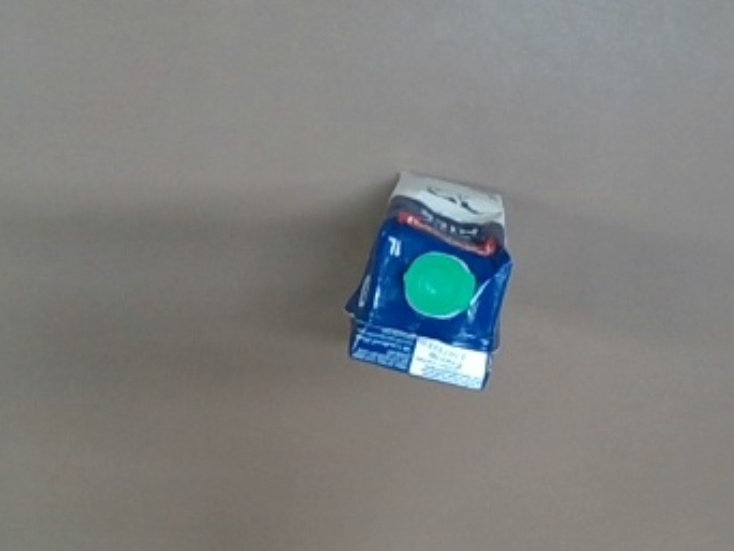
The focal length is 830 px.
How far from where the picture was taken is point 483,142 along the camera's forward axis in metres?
0.595

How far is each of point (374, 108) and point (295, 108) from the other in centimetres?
5.7

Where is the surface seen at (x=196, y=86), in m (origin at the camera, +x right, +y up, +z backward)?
(-0.122, 0.136, -0.601)

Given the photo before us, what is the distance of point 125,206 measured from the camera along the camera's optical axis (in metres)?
0.623

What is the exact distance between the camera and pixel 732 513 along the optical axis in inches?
25.24

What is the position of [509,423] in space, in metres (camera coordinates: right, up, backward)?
(0.110, -0.114, -0.638)

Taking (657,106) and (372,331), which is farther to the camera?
(657,106)

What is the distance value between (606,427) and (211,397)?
0.307 metres

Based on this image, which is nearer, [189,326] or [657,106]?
[657,106]

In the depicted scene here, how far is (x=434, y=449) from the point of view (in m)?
0.647

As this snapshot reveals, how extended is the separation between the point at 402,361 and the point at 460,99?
24.2 cm

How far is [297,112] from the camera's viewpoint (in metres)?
0.600

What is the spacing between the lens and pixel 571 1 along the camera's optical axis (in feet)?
1.869

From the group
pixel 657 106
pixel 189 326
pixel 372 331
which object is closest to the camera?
pixel 372 331

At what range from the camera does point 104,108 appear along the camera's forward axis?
1.997 ft

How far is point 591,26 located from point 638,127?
0.078m

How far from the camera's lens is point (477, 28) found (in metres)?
0.578

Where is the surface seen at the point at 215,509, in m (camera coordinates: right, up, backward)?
(-0.121, -0.188, -0.671)

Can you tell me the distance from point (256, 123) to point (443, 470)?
0.302 m

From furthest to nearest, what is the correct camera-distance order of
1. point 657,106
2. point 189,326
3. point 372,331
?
point 189,326
point 657,106
point 372,331

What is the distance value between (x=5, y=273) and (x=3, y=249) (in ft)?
0.060

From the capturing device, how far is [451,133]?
595 mm

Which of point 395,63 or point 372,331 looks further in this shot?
point 395,63
